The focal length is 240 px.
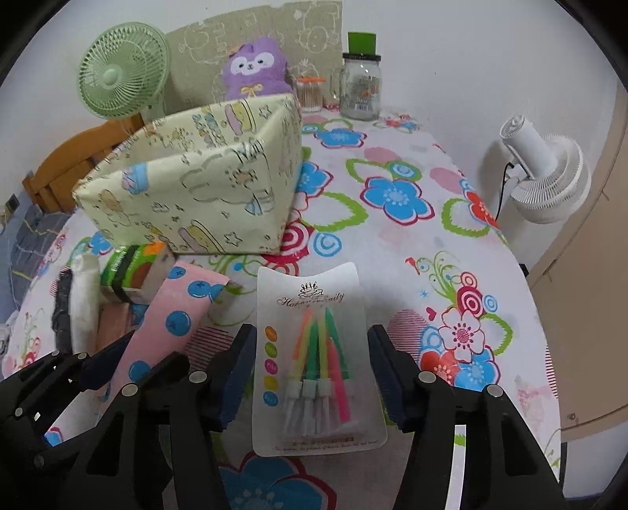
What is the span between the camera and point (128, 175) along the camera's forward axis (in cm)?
12.6

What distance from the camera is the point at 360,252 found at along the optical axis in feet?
0.645

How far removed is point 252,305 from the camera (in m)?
0.171

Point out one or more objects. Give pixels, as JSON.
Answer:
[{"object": "glass jar", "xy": [361, 86]}, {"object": "white fan", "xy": [545, 172]}]

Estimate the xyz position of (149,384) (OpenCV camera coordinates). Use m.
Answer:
(-0.071, 0.050, 0.079)

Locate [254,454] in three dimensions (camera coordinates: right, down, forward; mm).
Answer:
(-34, 110, 109)

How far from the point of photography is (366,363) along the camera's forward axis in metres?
0.114

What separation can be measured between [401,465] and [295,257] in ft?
0.561

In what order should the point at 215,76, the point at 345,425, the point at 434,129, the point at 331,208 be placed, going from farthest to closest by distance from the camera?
the point at 434,129 > the point at 215,76 > the point at 331,208 > the point at 345,425

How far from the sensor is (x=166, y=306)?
0.130 meters

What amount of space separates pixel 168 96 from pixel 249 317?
0.655 metres

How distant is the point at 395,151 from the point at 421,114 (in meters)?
0.319

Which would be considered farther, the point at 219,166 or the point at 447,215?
the point at 447,215

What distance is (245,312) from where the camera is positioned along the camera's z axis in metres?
0.168

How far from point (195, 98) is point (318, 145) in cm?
42.4

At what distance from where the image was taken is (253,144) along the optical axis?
0.122 metres

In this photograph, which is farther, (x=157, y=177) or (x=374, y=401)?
(x=157, y=177)

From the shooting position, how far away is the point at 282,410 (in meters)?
0.107
